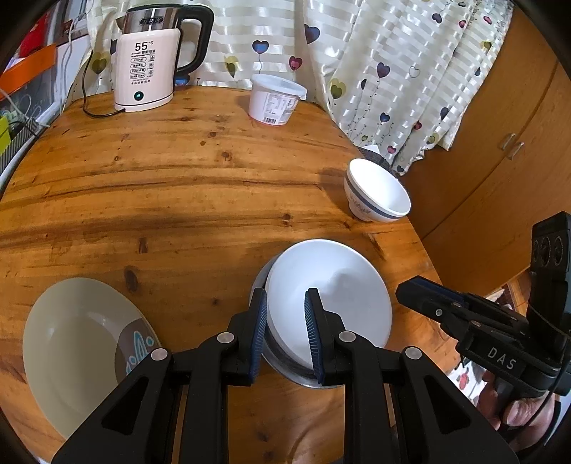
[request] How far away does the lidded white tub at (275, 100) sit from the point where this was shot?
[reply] 355 mm.
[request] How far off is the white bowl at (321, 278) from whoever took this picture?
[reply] 173 mm.
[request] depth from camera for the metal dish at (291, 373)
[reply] 132 mm.
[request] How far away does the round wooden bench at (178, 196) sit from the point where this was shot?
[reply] 240 mm.
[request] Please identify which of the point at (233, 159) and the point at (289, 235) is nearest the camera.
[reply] The point at (289, 235).
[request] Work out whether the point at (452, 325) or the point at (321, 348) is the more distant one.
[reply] The point at (452, 325).
